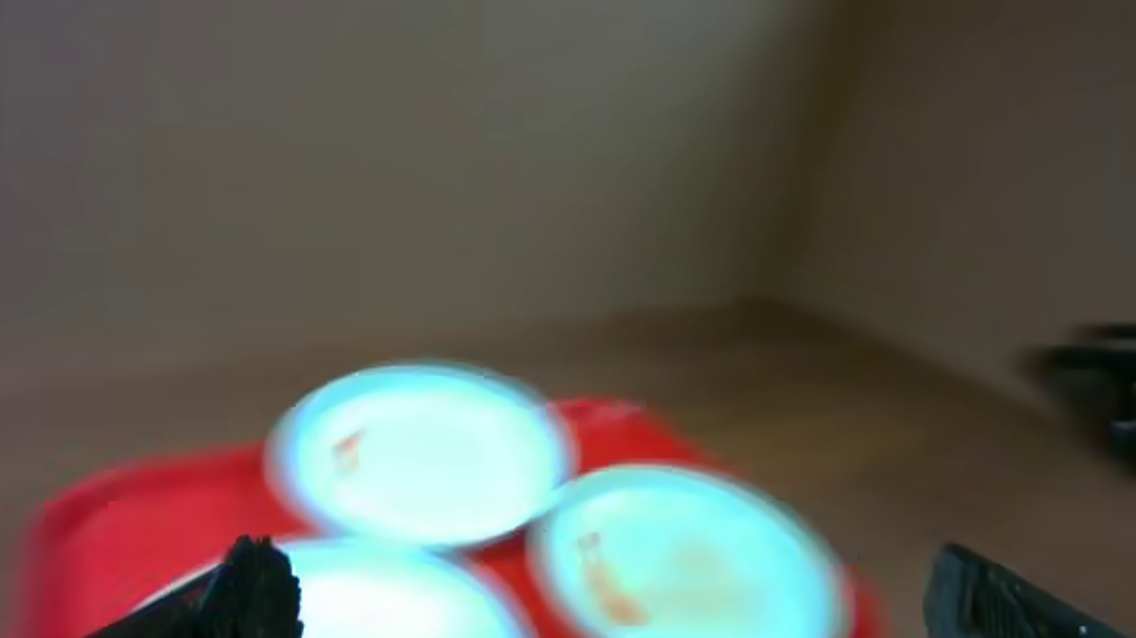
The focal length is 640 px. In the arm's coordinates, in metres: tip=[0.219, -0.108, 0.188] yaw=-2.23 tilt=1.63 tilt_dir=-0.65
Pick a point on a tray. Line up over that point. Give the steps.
Tray: at (120, 529)
Where the gripper would land: below the picture
Error right in the picture ~ -0.230 m
Error up in the picture ~ 0.202 m
Picture right, in the arm's axes = (cos(yaw), sin(yaw)) = (cos(-2.23), sin(-2.23)) = (-0.612, -0.790)
Picture up, in the arm's axes = (-sin(yaw), cos(yaw)) = (0.790, -0.612)
Move = error right * picture right + error up * picture up = -0.230 * (-0.612, -0.790) + 0.202 * (0.790, -0.612) = (0.300, 0.058) m
Target = tip + move = (0.219, -0.108) + (0.300, 0.058) = (0.519, -0.050) m
Length of the move = sqrt(0.300**2 + 0.058**2) = 0.306 m
Lined up already (within 0.02 m)? 0.306 >= 0.02, so no
